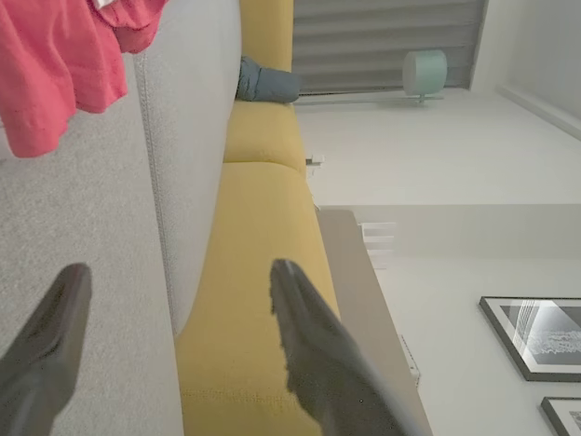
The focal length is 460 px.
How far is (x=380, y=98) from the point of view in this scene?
3.788 metres

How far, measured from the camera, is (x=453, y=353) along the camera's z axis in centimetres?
181.7

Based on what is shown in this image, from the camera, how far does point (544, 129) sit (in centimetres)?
317.9

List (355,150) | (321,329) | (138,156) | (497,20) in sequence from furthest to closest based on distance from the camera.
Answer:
(497,20) → (355,150) → (138,156) → (321,329)

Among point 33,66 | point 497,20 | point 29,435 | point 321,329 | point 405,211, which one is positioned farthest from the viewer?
point 497,20

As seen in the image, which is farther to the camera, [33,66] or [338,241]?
[338,241]

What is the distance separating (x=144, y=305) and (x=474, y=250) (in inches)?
86.71

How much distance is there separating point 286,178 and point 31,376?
161.3 centimetres

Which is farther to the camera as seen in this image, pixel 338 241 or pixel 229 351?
pixel 338 241

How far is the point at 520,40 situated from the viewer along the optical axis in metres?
3.900

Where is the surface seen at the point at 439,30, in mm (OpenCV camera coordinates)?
(1096, -1427, 3847)

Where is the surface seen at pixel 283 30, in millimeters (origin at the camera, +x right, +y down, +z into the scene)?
(-49, -1104, 2777)

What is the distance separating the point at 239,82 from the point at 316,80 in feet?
5.244

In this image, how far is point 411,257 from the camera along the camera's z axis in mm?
2348

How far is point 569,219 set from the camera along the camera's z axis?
2.313 m

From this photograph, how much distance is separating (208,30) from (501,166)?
2.003m

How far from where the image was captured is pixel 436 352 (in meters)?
1.817

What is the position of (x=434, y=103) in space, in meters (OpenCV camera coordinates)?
(1.018, -0.832, 3.688)

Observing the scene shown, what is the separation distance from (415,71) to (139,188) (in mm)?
3338

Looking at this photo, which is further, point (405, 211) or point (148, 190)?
point (405, 211)

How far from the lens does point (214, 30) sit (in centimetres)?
122.2

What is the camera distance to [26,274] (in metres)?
0.181

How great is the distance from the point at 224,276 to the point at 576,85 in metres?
3.067
